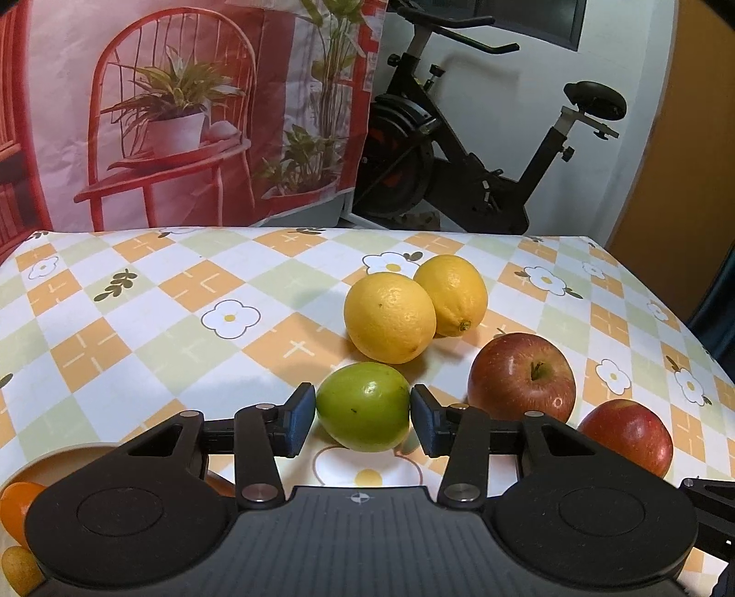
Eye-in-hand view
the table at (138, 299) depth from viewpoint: 23.8 centimeters
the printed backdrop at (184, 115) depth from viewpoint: 57.7 centimeters
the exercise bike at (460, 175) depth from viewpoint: 112.9 centimeters
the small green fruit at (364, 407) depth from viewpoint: 14.1 centimeters
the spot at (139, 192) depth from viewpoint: 58.5 centimeters
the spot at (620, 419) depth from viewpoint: 14.3 centimeters
